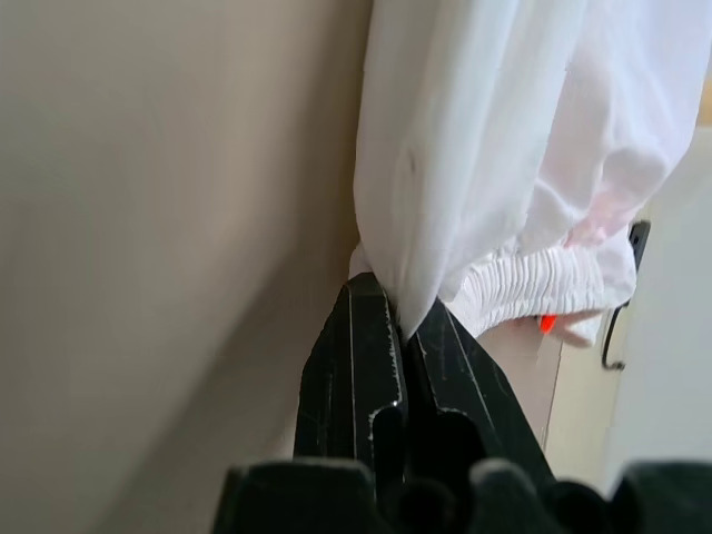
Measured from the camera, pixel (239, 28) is 7.3cm away.
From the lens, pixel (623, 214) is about 16.6cm away.
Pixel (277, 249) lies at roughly 8.9cm from the camera.
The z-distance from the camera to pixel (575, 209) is 14.0cm.
